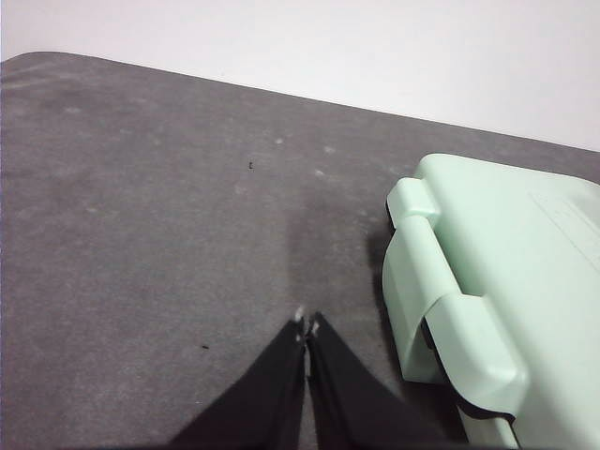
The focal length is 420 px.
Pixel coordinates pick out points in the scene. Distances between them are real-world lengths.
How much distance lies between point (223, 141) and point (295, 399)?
0.429 meters

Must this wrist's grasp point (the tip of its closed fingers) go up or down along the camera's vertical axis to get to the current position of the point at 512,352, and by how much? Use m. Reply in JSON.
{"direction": "down", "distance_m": 0.025}

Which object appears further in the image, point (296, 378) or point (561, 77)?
point (561, 77)

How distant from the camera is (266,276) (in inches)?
12.38

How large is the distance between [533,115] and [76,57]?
0.733m

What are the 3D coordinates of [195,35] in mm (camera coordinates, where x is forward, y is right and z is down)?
(631, -165, -281)

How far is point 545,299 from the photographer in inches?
8.10

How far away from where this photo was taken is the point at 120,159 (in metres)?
0.409

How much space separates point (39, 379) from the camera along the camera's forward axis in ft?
0.711

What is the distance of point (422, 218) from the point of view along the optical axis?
277mm

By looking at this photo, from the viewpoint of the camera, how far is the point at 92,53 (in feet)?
2.108

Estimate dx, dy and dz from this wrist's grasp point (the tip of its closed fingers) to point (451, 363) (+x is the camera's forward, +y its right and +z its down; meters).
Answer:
(0.068, 0.064, 0.032)

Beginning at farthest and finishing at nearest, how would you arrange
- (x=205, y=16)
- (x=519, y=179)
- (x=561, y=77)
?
(x=561, y=77), (x=205, y=16), (x=519, y=179)

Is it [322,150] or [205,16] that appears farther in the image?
[205,16]

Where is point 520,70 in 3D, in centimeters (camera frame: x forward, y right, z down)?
(67.1, 33.5, -24.3)

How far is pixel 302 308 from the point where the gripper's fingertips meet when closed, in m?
0.173

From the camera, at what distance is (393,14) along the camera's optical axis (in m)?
0.619

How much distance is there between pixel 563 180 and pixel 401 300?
189 millimetres

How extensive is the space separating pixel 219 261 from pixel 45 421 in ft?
0.481

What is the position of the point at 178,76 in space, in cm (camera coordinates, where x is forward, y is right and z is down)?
(66.0, -19.8, -23.0)

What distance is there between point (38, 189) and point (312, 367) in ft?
1.083

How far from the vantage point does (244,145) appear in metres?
0.493

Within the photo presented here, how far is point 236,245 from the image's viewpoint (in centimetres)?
33.7

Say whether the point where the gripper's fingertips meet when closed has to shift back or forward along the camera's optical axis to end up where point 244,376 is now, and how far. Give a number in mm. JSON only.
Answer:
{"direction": "back", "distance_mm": 37}

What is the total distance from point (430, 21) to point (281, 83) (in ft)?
0.783

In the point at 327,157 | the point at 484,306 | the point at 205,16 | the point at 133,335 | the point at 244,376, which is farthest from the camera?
the point at 205,16

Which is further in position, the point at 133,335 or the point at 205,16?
the point at 205,16
